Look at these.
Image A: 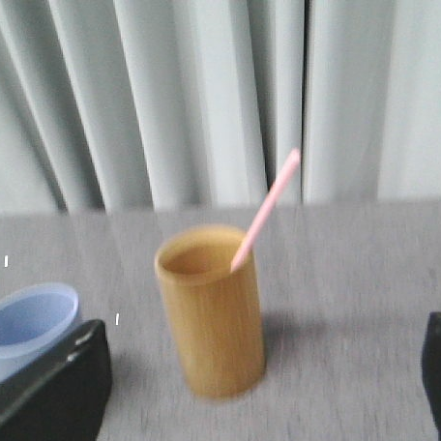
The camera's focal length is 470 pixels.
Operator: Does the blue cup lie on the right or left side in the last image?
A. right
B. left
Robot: B
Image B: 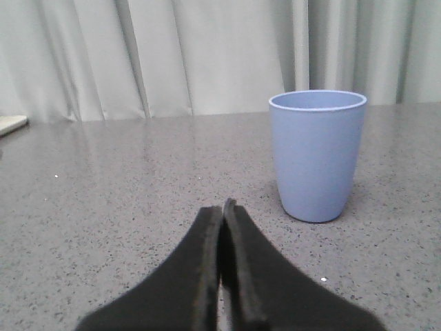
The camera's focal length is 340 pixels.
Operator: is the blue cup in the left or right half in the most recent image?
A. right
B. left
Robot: A
